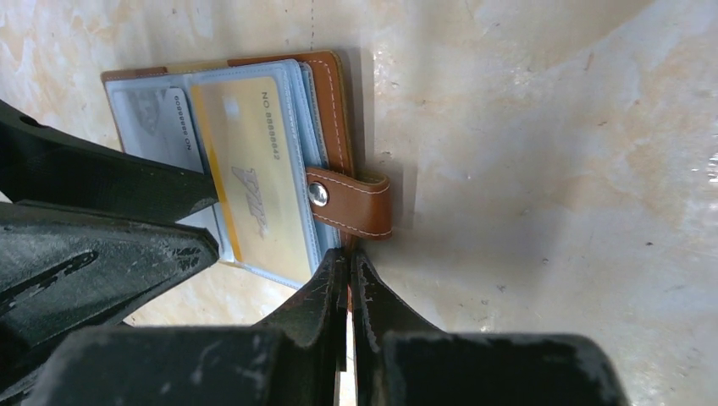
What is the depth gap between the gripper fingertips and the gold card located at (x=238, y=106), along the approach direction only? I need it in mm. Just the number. 38
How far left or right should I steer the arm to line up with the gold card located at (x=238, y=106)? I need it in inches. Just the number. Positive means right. -1.6
